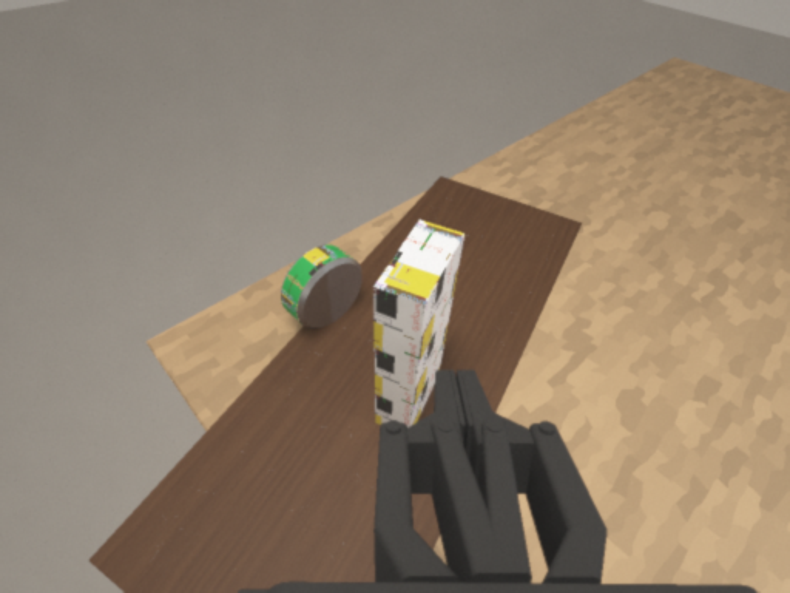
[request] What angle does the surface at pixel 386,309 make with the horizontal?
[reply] about 90°
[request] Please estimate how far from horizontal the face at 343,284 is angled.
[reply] about 90°
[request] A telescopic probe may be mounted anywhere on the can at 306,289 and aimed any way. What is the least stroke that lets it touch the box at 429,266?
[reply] about 89 millimeters
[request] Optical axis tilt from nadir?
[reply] about 42°
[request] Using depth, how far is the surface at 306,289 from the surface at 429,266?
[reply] about 170 millimeters
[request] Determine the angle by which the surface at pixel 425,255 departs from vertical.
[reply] about 90°
